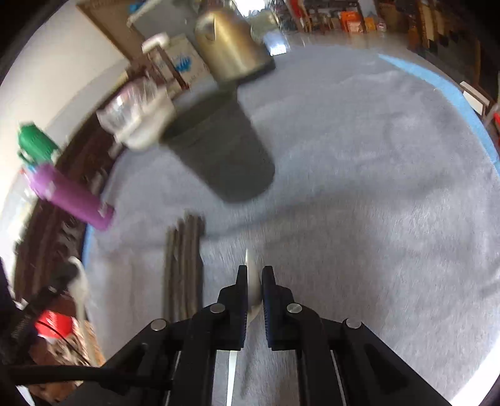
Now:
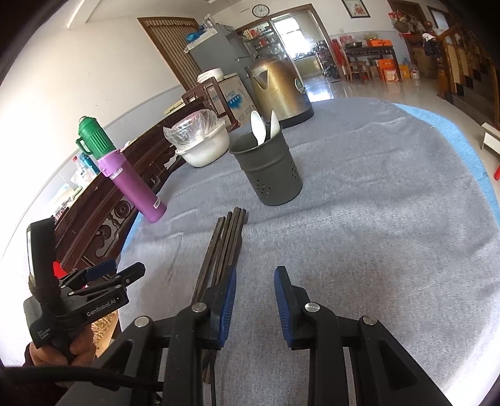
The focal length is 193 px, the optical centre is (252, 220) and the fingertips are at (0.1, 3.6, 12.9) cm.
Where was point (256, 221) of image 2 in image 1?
[217, 231]
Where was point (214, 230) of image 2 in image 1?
[166, 248]
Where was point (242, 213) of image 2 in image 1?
[196, 222]
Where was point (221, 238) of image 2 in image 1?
[176, 261]
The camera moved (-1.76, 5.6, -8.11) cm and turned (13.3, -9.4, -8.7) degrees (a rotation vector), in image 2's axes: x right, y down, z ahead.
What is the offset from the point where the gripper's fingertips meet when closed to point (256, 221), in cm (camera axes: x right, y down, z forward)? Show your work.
In image 1: (217, 231)
Lens distortion: small
Without the rotation = (217, 231) rotated by (-13.3, 9.4, 8.7) degrees = (244, 273)
Disparity in y = 273 - 221 = 52 px
Pixels from centre = 273 - 220 = 53 px
Depth = (focal length * move down - pixels from centre * move ahead) / disparity = (193 * 5.6 - 53 * (-8.11)) / 52 = (1080.8 - (-429.83)) / 52 = 1510.63 / 52 = 29.1 cm
Right of the camera = (x - centre x) * depth / focal length = (256 - 252) * 29.1 / 193 = 0.6 cm
Down from the camera = (y - centre y) * depth / focal length = (221 - 220) * 29.1 / 193 = 0.2 cm
From the fingertips = (right, down, depth) - fingertips = (0.6, 0.2, 29.1) - (0.1, 3.6, 12.9) = (0.5, -3.4, 16.2) cm
Between the fingers? no
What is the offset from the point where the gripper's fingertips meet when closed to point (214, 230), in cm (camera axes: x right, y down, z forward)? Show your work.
In image 1: (166, 248)
Lens distortion: small
Without the rotation = (166, 248) rotated by (-13.3, 9.4, 8.7) degrees = (192, 282)
Disparity in y = 282 - 230 = 52 px
Pixels from centre = 282 - 220 = 62 px
Depth = (focal length * move down - pixels from centre * move ahead) / disparity = (193 * 5.6 - 62 * (-8.11)) / 52 = (1080.8 - (-502.82)) / 52 = 1583.62 / 52 = 30.5 cm
Right of the camera = (x - centre x) * depth / focal length = (214 - 252) * 30.5 / 193 = -6.0 cm
Down from the camera = (y - centre y) * depth / focal length = (230 - 220) * 30.5 / 193 = 1.6 cm
From the fingertips = (right, down, depth) - fingertips = (-6.0, 1.6, 30.5) - (0.1, 3.6, 12.9) = (-6.1, -2.0, 17.6) cm
Between the fingers? no
